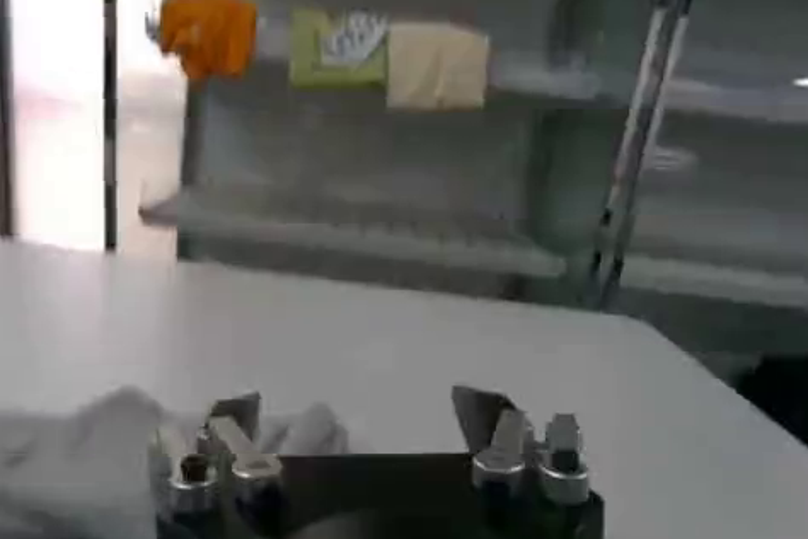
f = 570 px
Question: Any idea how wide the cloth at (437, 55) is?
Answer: 18.7 centimetres

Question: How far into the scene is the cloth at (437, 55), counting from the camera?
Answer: 107.8 centimetres

